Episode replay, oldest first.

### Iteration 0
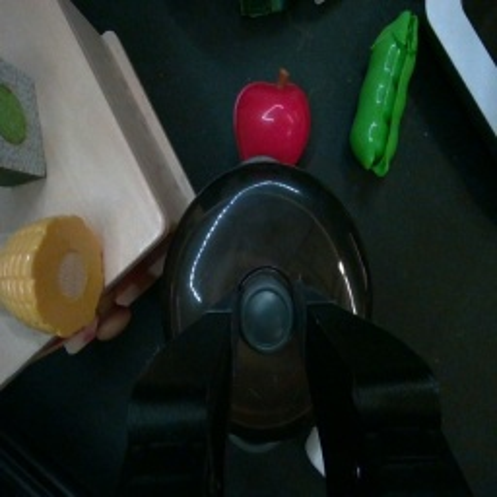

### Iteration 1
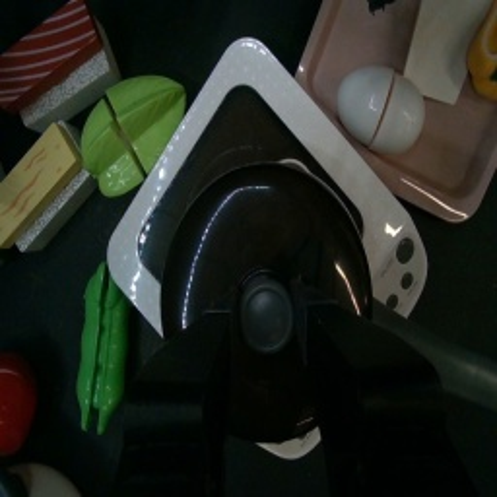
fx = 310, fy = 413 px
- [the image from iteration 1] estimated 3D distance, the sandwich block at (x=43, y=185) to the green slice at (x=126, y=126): 3 inches
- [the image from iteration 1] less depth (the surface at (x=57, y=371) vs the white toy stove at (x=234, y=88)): The white toy stove at (x=234, y=88)
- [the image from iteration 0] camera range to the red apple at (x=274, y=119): 8 inches
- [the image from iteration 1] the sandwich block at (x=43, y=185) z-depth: 8 inches
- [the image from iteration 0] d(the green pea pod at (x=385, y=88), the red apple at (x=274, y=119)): 3 inches
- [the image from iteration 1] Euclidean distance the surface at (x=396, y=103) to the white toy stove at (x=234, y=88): 5 inches
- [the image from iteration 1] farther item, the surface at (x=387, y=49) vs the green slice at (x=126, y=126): The surface at (x=387, y=49)
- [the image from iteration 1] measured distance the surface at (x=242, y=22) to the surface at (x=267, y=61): 2 inches
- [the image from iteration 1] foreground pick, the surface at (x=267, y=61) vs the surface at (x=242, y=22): The surface at (x=267, y=61)
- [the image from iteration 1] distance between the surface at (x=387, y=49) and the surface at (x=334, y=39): 2 inches
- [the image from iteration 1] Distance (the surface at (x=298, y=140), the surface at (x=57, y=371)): 9 inches
